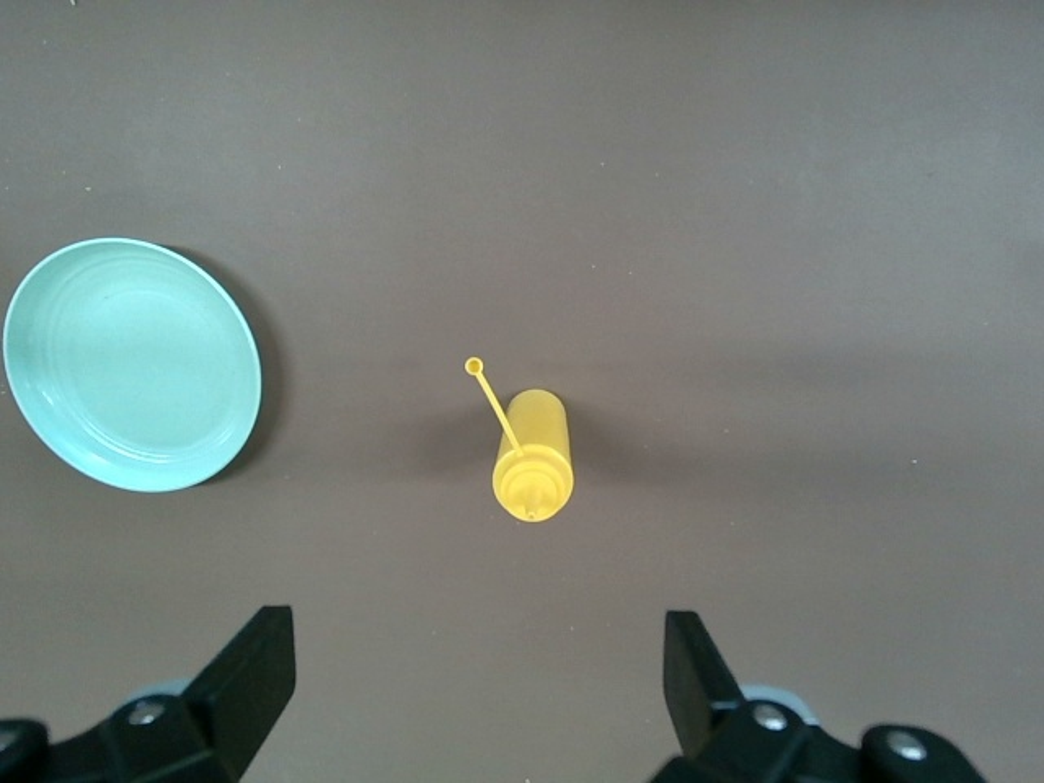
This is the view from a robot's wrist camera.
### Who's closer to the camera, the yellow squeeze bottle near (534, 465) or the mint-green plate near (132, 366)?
yellow squeeze bottle

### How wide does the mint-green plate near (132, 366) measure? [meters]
0.197

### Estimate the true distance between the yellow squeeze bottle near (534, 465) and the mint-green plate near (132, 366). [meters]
0.353

